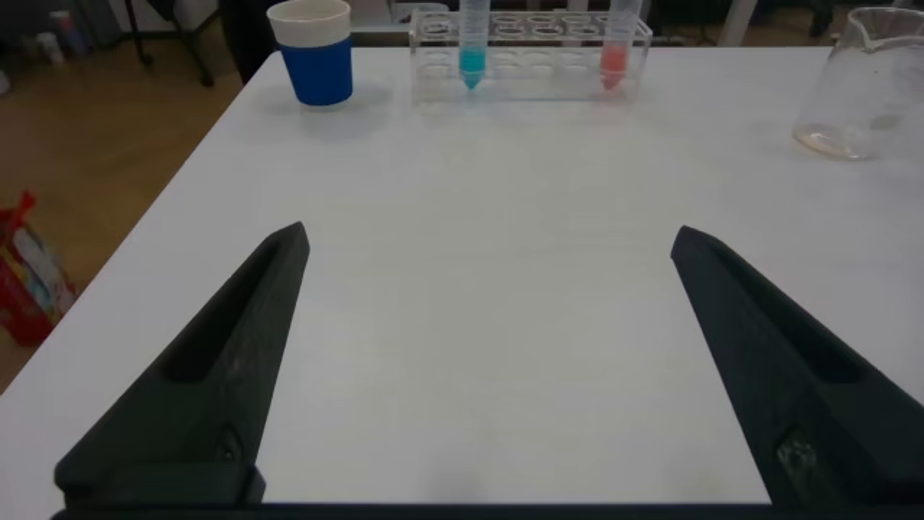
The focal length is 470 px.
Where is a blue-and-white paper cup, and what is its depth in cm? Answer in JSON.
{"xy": [312, 57], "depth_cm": 44.2}
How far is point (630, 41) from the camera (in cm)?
46.1
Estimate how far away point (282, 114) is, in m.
0.481
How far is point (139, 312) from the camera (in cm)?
29.2
